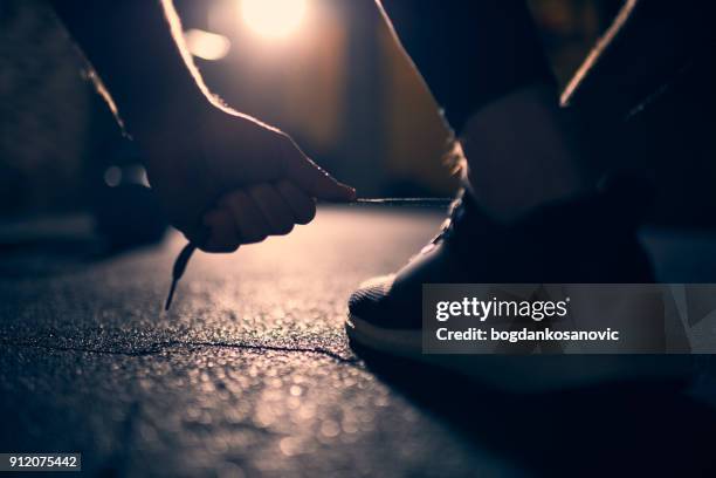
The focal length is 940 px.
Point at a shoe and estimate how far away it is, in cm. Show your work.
Pixel: (515, 259)
Edge pixels: (349, 318), (648, 259)
Size in the image = √((648 − 349)² + (318 − 259)²) = 305 px
Real size ≈ 25.0 cm
Depth = focal length × real size ÷ size in the image = 940 × 25.0 ÷ 305 = 77.0 cm
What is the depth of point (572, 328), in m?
0.760
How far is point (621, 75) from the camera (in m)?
0.815
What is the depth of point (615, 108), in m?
0.812
